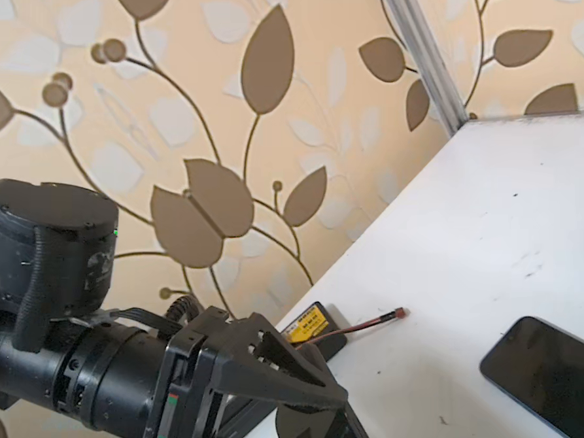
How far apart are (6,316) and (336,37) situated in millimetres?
632

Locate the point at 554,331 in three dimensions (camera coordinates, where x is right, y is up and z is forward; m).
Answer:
(0.234, -0.093, 0.363)

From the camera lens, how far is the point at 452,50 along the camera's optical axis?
2.487 ft

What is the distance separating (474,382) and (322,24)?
1.861 ft

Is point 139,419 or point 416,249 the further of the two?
point 416,249

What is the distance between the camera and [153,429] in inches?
9.48

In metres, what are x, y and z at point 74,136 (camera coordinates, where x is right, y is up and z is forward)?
(-0.280, 0.098, 0.616)

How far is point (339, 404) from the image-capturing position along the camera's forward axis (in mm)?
251

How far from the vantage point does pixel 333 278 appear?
67.7 centimetres

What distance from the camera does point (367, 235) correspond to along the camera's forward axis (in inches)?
28.07

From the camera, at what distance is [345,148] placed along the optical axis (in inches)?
30.61

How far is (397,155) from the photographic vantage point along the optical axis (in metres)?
0.82

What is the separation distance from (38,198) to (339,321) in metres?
0.41

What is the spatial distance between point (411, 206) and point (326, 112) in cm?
20.7

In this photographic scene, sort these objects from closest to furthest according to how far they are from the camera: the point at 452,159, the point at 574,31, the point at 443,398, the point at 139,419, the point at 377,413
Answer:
the point at 139,419 → the point at 443,398 → the point at 377,413 → the point at 574,31 → the point at 452,159

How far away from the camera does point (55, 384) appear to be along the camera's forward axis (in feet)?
0.84

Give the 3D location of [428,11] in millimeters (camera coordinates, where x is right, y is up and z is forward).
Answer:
(235, 325, 756)

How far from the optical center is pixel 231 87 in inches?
27.10

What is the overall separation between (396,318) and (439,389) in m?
0.12

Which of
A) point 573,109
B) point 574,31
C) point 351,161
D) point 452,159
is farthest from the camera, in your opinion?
point 351,161

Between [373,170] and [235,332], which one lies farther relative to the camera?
[373,170]

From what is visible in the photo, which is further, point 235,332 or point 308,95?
point 308,95

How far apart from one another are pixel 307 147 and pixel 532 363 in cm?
49.0
